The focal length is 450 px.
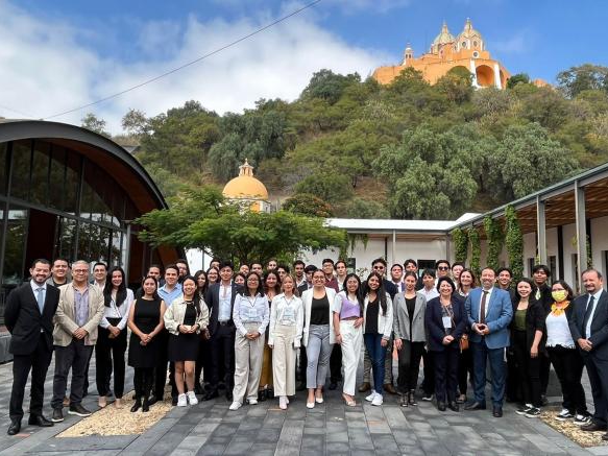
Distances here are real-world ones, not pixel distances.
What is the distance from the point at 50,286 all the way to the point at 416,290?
4.06 m

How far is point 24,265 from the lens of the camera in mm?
10158

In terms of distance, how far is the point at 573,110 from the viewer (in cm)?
4664

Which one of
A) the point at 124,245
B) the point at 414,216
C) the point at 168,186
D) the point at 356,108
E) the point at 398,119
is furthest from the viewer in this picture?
the point at 356,108

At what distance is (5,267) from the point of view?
9477 millimetres

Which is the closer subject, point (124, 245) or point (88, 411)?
point (88, 411)

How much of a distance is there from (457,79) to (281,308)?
63113mm

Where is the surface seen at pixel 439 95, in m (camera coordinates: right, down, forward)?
(17.21, -16.80, 57.08)

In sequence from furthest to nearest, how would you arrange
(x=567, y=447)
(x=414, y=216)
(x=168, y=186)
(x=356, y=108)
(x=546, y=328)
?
(x=356, y=108) → (x=168, y=186) → (x=414, y=216) → (x=546, y=328) → (x=567, y=447)

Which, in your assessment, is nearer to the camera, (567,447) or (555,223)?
(567,447)

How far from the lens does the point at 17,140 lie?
9.54 meters

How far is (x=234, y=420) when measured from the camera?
445 centimetres

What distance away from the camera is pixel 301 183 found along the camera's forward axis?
40775 mm

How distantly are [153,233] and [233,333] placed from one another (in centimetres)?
923

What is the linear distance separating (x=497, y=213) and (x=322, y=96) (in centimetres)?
5658

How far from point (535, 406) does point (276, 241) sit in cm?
784

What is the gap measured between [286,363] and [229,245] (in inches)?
271

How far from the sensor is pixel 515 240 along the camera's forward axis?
14.4 metres

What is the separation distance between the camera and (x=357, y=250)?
2213 centimetres

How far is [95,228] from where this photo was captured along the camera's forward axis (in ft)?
43.7

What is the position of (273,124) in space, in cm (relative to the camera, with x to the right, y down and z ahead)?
(-374, -1286, 5671)

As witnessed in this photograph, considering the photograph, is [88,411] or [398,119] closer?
[88,411]

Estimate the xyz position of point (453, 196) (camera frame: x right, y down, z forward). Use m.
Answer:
(11.84, -2.49, 35.68)
